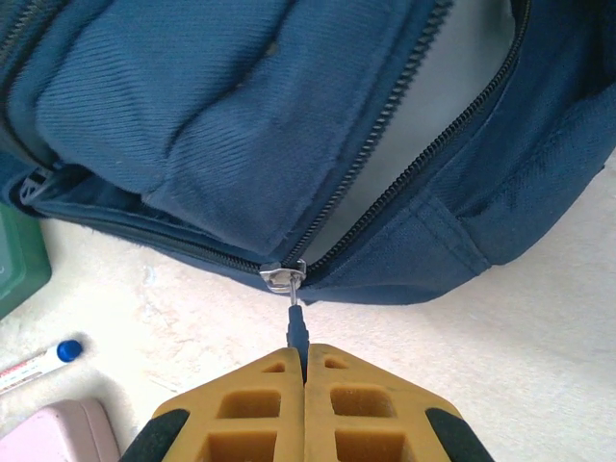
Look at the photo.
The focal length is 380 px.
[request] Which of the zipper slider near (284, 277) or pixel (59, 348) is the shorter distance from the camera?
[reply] That would be the zipper slider near (284, 277).
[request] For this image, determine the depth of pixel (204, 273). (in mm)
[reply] Close to 220 mm.
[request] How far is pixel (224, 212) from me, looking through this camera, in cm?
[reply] 9 cm or so.
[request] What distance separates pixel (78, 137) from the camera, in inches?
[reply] Roughly 3 in from the viewpoint.
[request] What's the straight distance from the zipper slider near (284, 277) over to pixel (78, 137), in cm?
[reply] Straight line: 6 cm.
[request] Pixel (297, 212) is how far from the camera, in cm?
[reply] That's 9 cm.
